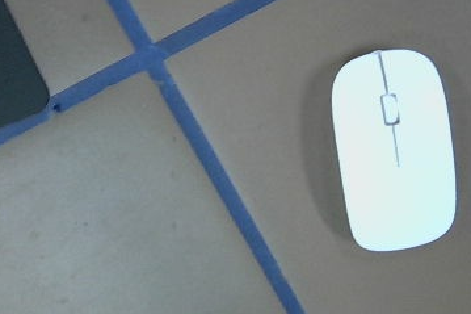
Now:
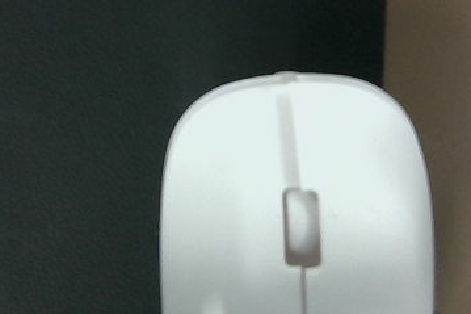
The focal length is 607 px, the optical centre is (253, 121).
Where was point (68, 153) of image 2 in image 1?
out of view
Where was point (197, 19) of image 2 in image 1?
out of view
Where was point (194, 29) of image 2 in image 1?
out of view
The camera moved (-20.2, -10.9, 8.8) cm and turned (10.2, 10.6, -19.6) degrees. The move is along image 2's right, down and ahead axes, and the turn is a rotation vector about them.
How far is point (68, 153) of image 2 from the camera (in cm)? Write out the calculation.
In image 1: out of view, so can't triangulate
Estimated depth ≈ 18.7 cm
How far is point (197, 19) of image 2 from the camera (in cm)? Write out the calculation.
In image 1: out of view, so can't triangulate
Estimated depth ≈ 18.5 cm
